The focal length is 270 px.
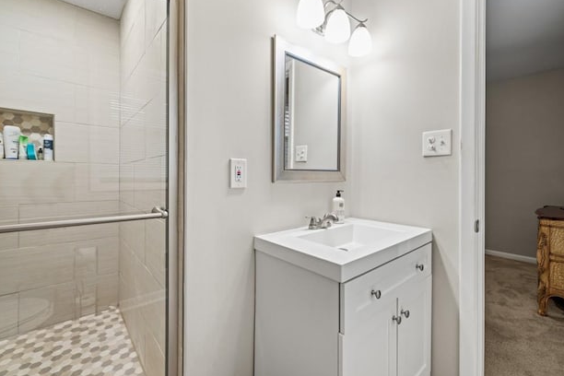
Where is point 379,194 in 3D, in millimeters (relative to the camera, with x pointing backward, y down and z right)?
(-1603, 40, 566)

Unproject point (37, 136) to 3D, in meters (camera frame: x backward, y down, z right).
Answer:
(-0.86, -0.16, -0.78)

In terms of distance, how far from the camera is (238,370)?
119 centimetres

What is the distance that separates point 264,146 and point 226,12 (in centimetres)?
58

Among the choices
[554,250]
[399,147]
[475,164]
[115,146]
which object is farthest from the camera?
[554,250]

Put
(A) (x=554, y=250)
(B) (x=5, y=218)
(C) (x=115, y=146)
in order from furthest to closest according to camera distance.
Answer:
(A) (x=554, y=250) > (C) (x=115, y=146) > (B) (x=5, y=218)

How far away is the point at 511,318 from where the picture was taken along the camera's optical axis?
216 cm

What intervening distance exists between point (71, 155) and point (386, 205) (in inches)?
58.1

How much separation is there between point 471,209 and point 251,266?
104 centimetres

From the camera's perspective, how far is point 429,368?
135cm

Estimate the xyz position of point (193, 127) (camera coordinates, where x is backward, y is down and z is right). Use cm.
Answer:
(-105, -23, -34)

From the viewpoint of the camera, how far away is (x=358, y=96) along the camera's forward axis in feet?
5.54

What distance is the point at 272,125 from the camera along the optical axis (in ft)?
4.29

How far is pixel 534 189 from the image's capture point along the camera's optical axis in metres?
3.56

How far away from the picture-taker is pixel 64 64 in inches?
35.0

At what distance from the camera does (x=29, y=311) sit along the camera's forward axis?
0.87 meters

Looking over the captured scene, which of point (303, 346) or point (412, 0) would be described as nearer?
point (303, 346)

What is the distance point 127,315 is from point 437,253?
1413mm

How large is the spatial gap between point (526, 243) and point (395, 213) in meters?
3.38

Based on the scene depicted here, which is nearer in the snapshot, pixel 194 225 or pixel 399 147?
pixel 194 225

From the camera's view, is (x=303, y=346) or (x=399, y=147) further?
(x=399, y=147)

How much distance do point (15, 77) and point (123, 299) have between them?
83 centimetres

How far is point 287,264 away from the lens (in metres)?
1.07
